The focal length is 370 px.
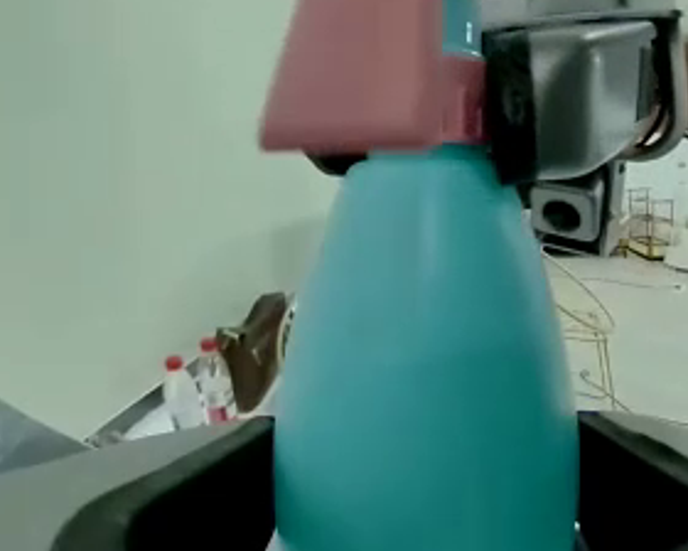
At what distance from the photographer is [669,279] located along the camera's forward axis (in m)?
2.787

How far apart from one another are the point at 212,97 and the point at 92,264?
0.518m

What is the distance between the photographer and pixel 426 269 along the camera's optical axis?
0.253ft

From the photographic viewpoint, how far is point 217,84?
90.8cm

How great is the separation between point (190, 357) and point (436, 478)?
3.184ft

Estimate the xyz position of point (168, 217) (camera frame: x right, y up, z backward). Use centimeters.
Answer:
(-40.3, 12.4, -82.7)

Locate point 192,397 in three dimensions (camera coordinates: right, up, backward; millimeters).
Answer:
(-297, -238, -716)

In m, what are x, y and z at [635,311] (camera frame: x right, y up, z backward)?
(2.213, -0.335, -2.316)

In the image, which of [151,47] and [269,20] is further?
[269,20]

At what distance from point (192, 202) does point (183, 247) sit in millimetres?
111

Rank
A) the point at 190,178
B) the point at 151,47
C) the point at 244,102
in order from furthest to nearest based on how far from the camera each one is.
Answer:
1. the point at 244,102
2. the point at 190,178
3. the point at 151,47

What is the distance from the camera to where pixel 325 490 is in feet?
0.269

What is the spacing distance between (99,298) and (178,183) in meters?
0.317

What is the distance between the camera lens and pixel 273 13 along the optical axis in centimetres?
108.4

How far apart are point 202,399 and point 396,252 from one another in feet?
2.623

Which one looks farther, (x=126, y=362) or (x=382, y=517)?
(x=126, y=362)

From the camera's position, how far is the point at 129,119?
0.679 meters

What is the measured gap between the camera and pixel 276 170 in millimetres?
1271

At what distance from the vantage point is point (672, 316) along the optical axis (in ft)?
7.025

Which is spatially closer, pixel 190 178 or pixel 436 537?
pixel 436 537

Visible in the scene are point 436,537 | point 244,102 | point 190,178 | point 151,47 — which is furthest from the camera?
point 244,102

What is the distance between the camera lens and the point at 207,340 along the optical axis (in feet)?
2.512

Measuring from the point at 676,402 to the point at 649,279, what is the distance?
2.063 metres
